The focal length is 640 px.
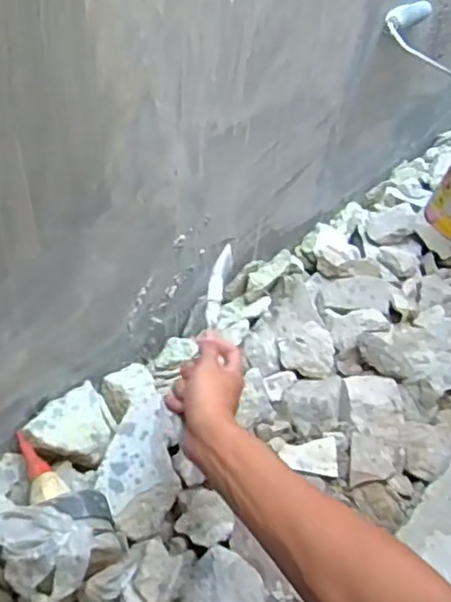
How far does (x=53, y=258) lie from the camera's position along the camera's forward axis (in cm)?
72.3

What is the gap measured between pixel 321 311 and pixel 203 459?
1.871 ft

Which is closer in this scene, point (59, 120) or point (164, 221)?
point (59, 120)

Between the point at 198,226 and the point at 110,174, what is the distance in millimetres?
234

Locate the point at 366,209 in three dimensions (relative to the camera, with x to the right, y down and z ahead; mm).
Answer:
(296, -200, 1360)

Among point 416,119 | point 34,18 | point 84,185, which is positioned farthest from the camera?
point 416,119

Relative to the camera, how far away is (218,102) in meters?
0.814

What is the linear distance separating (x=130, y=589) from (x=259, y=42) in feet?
2.232

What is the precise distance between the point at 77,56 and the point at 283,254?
0.653 meters

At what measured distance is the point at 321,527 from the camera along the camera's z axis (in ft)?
1.812

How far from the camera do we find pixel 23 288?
0.708 meters

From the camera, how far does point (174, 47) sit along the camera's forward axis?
0.688m

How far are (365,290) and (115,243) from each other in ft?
1.794

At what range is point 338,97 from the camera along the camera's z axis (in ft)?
3.543

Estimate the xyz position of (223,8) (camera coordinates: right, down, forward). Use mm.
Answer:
(-2, -346, 726)

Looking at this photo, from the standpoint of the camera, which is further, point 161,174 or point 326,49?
point 326,49

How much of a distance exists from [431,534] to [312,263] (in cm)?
53.7

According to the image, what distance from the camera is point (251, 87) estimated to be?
852 mm

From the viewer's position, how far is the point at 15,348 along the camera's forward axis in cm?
75.1

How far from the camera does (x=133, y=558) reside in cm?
78.3

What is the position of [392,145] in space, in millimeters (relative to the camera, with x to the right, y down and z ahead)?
(367, -349, 1408)

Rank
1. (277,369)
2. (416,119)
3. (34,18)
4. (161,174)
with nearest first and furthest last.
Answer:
(34,18)
(161,174)
(277,369)
(416,119)
